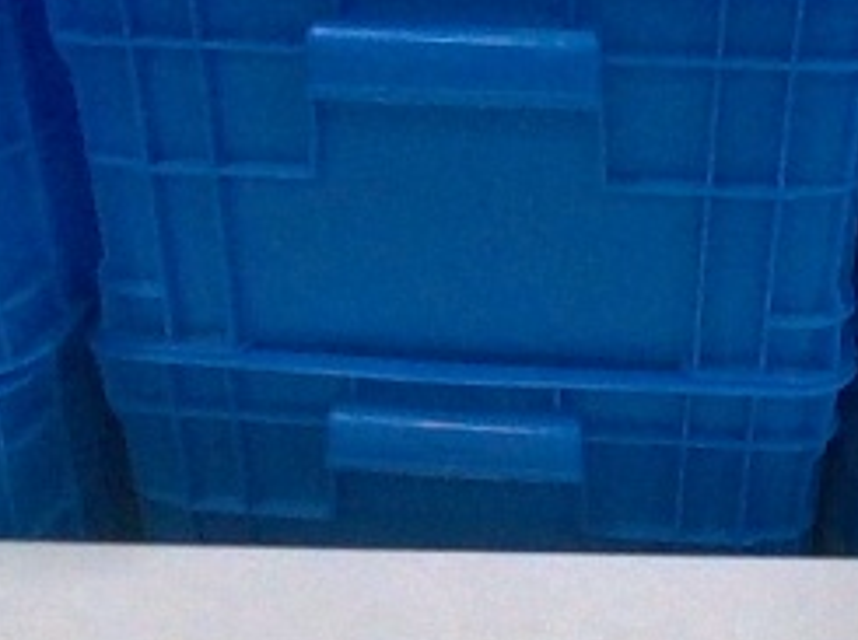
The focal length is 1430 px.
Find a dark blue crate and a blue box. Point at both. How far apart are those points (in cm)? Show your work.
Dark blue crate: pixel (327, 452), depth ≈ 59.1 cm
Blue box: pixel (583, 159), depth ≈ 53.0 cm
Difference across the image ≈ 15.3 cm
Depth difference = 59.1 − 53.0 = 6.1 cm
Total distance = √(difference across the image² + depth difference²) = √(15.3² + 6.1²) = 16.5 cm
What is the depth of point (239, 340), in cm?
58.7
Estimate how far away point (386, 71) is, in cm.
50.3
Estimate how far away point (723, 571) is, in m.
0.552
